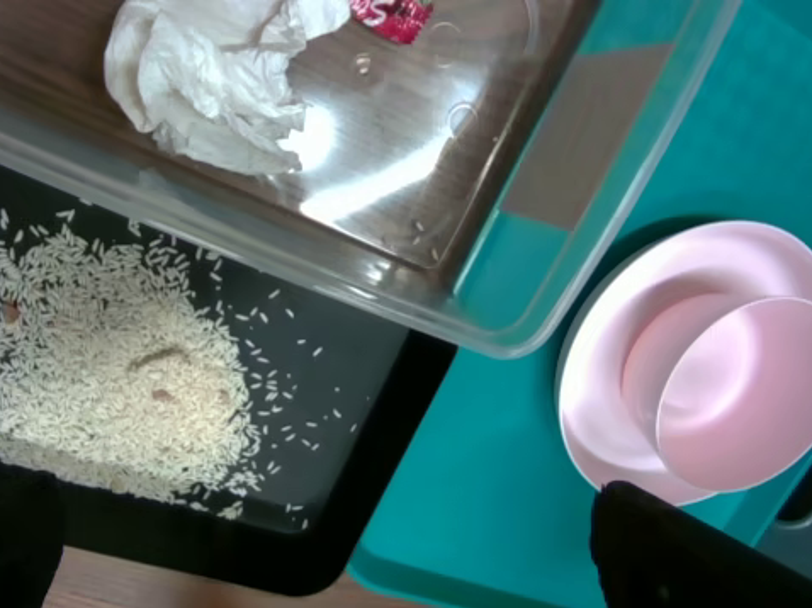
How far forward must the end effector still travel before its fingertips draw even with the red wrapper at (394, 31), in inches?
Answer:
8.6
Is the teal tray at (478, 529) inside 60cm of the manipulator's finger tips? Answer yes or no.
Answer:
Yes.
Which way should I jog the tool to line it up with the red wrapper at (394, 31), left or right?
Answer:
right
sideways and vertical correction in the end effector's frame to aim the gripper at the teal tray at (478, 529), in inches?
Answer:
3.8 right and 8.7 down
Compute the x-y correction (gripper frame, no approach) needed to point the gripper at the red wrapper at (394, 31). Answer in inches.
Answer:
1.2 right and 3.0 up
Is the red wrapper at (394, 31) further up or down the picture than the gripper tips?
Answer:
Up.
